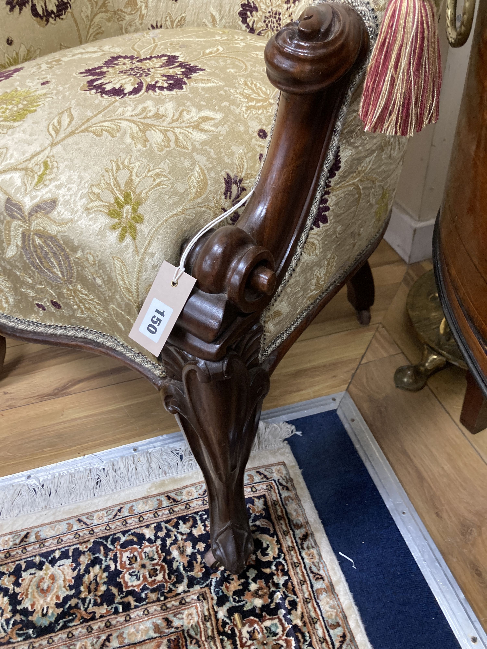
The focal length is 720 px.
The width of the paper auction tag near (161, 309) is 30 mm.
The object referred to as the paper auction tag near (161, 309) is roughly 69 mm long.
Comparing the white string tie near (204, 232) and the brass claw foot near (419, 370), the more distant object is the brass claw foot.
